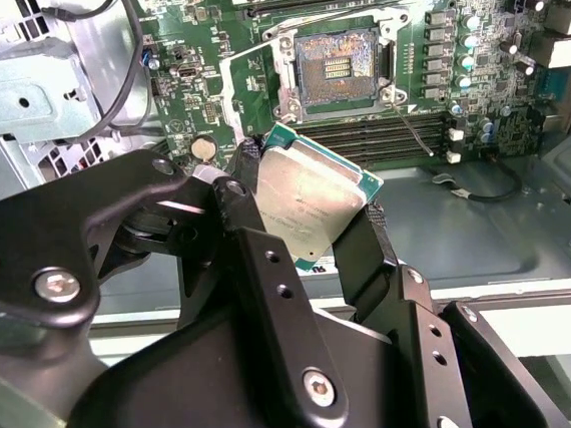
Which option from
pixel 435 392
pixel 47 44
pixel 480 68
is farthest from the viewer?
pixel 480 68

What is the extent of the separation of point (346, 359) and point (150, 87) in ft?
0.89

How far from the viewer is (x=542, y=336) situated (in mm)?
238

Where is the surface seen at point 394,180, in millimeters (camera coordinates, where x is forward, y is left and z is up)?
(338, -92, 28)

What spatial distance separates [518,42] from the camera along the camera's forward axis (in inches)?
11.03

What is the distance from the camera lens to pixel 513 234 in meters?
0.27

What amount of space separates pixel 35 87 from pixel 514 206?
32.1cm

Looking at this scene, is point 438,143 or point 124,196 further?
point 438,143

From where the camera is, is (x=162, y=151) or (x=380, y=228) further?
(x=162, y=151)

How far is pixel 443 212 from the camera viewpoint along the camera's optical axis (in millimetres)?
296

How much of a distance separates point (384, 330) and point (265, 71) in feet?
0.79

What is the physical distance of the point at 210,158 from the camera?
0.34 m

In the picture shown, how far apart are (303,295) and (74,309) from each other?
0.138 feet

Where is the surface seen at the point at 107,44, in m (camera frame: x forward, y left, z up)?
(0.298, 0.136, 0.129)

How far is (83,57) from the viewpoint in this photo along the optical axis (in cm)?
30.3

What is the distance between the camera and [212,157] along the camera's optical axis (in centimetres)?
33.6

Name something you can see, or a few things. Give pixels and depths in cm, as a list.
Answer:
- cpu (310,202): 14.7 cm

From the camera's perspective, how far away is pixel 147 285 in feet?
0.84
